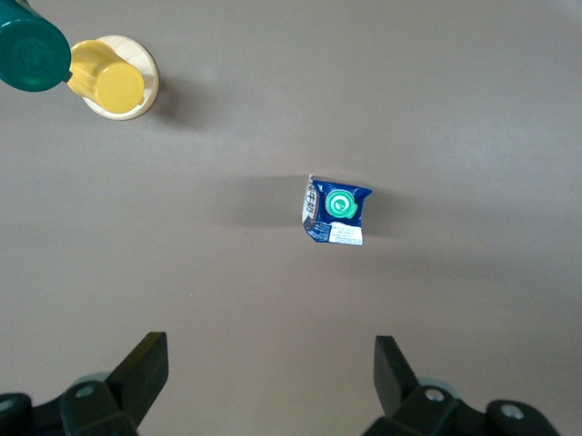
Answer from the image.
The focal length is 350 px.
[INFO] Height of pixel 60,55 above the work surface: 26.0 cm.
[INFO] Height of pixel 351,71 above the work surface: 0.0 cm.
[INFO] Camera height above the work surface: 60.4 cm.
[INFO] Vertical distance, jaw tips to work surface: 45.2 cm.
